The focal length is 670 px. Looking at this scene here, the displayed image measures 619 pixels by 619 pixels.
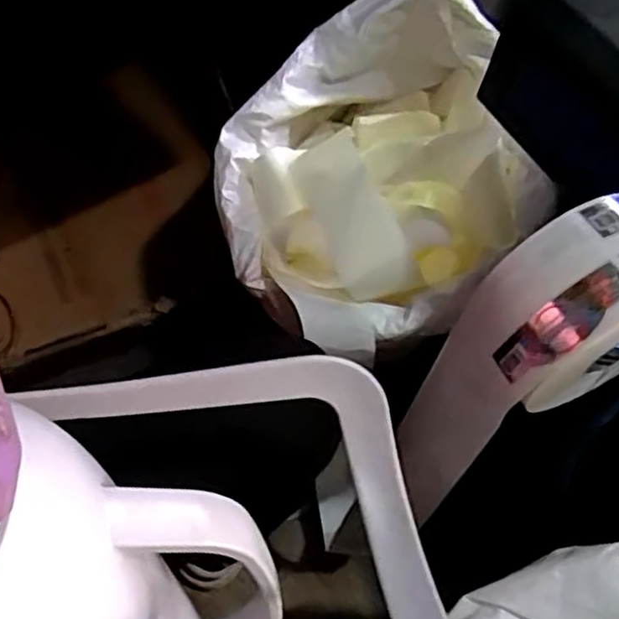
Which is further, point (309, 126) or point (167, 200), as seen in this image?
point (167, 200)

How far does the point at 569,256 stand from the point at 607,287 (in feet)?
0.10

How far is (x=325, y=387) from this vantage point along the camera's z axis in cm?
32.4

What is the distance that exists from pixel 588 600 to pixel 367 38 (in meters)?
0.59

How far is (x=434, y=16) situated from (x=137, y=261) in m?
0.51

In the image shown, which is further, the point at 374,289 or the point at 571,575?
the point at 374,289

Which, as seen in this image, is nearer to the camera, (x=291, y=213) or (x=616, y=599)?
(x=616, y=599)

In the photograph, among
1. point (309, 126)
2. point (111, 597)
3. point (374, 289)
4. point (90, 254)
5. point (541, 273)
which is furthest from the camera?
point (90, 254)

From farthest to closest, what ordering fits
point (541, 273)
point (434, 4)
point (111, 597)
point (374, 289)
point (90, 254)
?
point (90, 254) → point (434, 4) → point (374, 289) → point (541, 273) → point (111, 597)

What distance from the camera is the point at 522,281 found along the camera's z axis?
0.41 meters

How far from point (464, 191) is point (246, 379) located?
475 millimetres

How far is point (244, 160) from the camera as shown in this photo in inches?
28.37

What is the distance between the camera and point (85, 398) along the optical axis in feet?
0.98

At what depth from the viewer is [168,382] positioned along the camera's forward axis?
11.99 inches

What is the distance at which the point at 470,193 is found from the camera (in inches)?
28.28

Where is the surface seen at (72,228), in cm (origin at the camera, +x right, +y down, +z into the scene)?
(-36.0, -12.2, 100.2)

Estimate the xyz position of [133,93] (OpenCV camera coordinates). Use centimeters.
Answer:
(-28.6, -34.8, 109.6)

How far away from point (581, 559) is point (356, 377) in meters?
0.22

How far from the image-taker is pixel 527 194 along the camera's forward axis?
69.8 centimetres

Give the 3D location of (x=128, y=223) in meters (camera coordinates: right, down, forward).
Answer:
(-0.277, -0.131, 1.017)

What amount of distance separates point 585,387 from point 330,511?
0.47m

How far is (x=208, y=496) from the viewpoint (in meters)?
0.27

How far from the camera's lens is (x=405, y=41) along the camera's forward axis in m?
0.88
